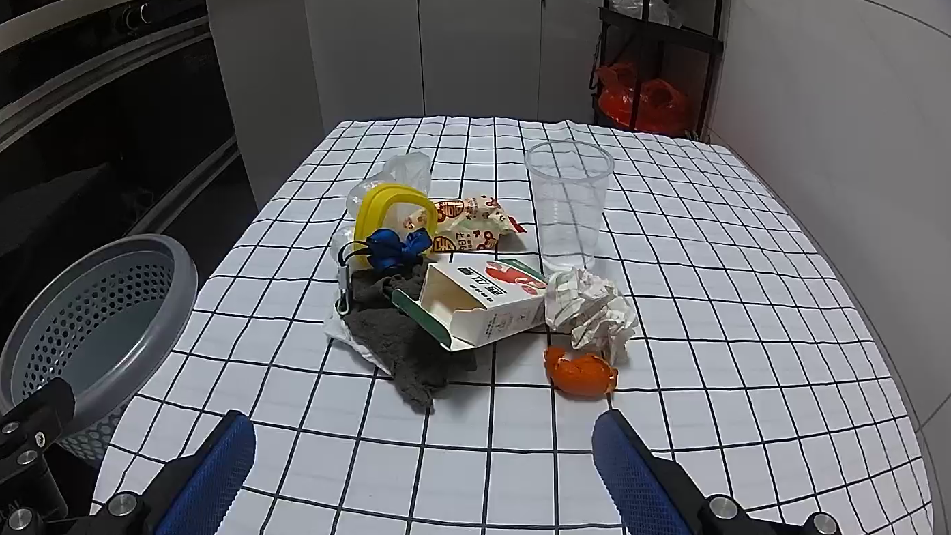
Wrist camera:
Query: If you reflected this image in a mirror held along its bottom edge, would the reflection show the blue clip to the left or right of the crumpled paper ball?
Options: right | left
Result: left
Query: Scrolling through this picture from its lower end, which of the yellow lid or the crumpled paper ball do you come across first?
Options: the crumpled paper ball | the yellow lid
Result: the crumpled paper ball
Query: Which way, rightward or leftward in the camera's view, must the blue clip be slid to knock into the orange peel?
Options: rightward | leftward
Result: rightward
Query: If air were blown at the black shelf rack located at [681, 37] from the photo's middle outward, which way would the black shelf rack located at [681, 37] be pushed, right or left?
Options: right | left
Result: right
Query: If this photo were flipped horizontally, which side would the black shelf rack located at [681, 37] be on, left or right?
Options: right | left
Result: left
